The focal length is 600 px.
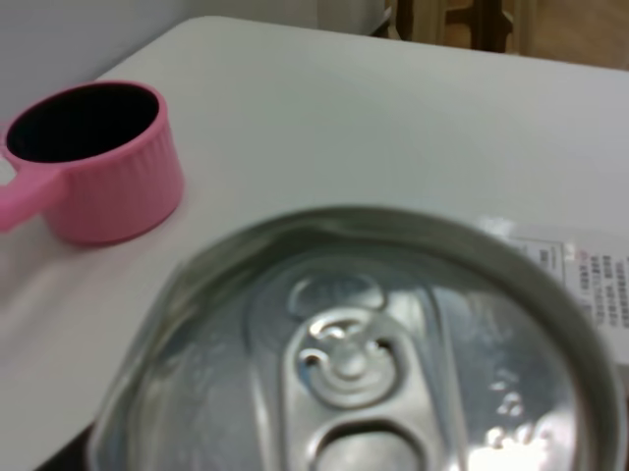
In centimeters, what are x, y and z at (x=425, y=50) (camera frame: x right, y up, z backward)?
(8.7, 14.3, -47.0)

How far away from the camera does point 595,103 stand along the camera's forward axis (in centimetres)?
37.8

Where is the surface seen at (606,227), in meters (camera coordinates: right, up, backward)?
(0.138, 0.002, -0.285)

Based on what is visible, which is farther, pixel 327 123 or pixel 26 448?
pixel 327 123

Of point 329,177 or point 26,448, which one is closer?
point 26,448

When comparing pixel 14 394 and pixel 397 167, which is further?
pixel 397 167

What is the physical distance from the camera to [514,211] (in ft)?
0.99

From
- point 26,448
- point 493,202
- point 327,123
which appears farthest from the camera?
point 327,123

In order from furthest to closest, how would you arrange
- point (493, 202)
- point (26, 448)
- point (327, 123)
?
point (327, 123), point (493, 202), point (26, 448)

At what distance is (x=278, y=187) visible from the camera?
33.9cm

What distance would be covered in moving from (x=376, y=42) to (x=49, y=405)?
373 millimetres

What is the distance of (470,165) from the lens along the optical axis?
1.112 ft

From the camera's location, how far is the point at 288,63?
47.3cm

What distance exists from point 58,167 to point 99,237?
0.05m

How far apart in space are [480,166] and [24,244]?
0.821 ft

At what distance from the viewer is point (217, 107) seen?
16.68 inches

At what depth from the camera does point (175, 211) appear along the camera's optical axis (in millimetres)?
329

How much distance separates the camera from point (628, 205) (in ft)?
0.97

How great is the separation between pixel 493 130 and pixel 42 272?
0.871ft

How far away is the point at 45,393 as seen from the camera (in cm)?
24.1

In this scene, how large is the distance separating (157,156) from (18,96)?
0.601 ft

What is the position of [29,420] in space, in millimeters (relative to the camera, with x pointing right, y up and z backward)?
(-109, -72, -231)

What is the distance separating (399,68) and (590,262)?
0.23 m
